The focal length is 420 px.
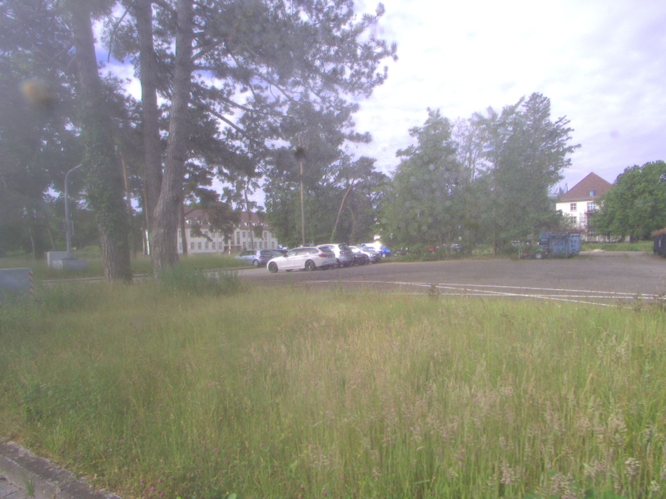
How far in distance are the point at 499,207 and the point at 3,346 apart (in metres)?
24.7

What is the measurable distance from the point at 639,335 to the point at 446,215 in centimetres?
2390

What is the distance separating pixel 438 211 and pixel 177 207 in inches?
750

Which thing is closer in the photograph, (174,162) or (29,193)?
(174,162)

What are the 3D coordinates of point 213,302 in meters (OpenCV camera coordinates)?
(-2.28, 0.98, 8.06)

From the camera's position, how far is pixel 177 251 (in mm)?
12612

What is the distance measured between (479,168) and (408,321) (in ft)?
89.8

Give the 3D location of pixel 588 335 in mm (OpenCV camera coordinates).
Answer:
(2583, 838, 4107)

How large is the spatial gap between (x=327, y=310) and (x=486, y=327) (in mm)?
2808

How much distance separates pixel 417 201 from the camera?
99.3 ft

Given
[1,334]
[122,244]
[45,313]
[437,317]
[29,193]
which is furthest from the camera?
[29,193]

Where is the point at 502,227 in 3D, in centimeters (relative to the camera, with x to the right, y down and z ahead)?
(1178, -143, 2846)

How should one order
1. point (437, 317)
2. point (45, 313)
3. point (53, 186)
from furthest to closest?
point (53, 186), point (45, 313), point (437, 317)

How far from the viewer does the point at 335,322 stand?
5.79 metres

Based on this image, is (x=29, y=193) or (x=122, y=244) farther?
(x=29, y=193)

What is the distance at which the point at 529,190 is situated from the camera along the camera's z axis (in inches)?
997

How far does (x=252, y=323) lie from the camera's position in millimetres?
6481

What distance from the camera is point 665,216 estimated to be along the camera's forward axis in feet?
213

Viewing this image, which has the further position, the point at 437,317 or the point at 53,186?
the point at 53,186

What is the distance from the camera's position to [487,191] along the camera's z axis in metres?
26.5

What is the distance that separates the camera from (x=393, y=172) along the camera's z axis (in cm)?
2817

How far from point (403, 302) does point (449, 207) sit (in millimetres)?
23845

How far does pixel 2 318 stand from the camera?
21.6 ft
